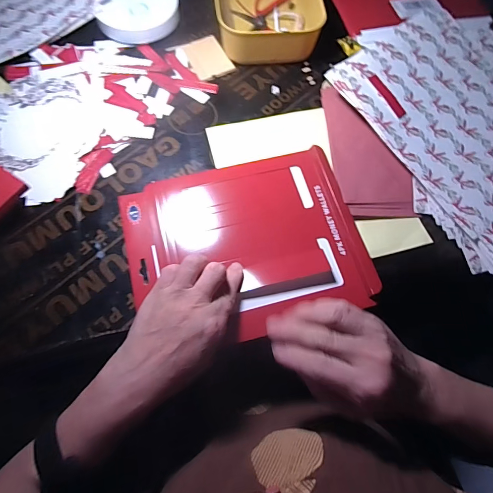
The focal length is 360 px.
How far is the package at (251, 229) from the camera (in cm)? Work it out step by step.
Opposite edges: (130, 278), (357, 229)
True size ≈ 25.9 cm
Size in pixels = √((357 − 130)² + (278 − 229)²) = 232 px
Depth = focal length × true size ÷ size in pixels = 360 × 25.9 ÷ 232 = 40.2 cm
